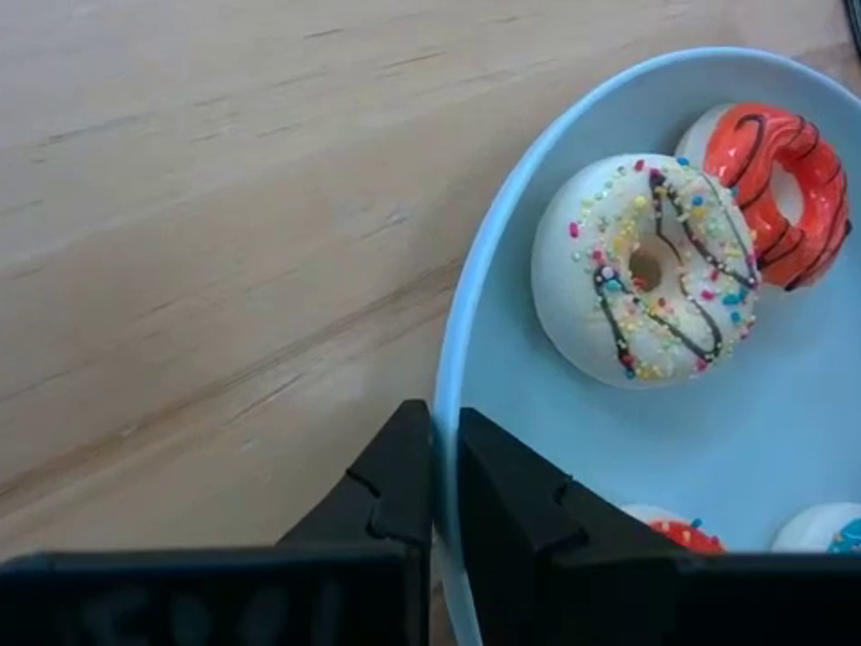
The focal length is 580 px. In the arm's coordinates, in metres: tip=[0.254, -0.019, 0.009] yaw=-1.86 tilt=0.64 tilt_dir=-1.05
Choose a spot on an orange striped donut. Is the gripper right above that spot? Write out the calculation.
Orange striped donut: pixel (750, 135)
Spot straight below the gripper: (421, 426)
Error right in the picture: about 0.064 m
Error up in the picture: about 0.062 m
Picture right, in the arm's axes = (cos(yaw), sin(yaw)) = (cos(-1.86), sin(-1.86)) = (-0.285, -0.958)
Picture up, in the arm's axes = (-sin(yaw), cos(yaw)) = (0.958, -0.285)
Move = error right * picture right + error up * picture up = 0.064 * (-0.285, -0.958) + 0.062 * (0.958, -0.285) = (0.041, -0.079) m
New position = tip + move = (0.254, -0.019) + (0.041, -0.079) = (0.295, -0.098) m
Distance to move = sqrt(0.041^2 + (-0.079)^2) = 0.089 m
Lined up (within 0.02 m)? 0.089 >= 0.02, so no
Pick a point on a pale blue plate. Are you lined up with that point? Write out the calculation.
Pale blue plate: pixel (793, 433)
Spot straight below the gripper: (421, 426)
Error right in the picture: about 0.098 m
Error up in the picture: about -0.004 m
Picture right, in the arm's axes = (cos(yaw), sin(yaw)) = (cos(-1.86), sin(-1.86)) = (-0.285, -0.958)
Picture up, in the arm's axes = (-sin(yaw), cos(yaw)) = (0.958, -0.285)
Move = error right * picture right + error up * picture up = 0.098 * (-0.285, -0.958) + (-0.004) * (0.958, -0.285) = (-0.032, -0.093) m
New position = tip + move = (0.254, -0.019) + (-0.032, -0.093) = (0.222, -0.112) m
Distance to move = sqrt((-0.032)^2 + (-0.093)^2) = 0.098 m
Lined up (within 0.02 m)? 0.098 >= 0.02, so no
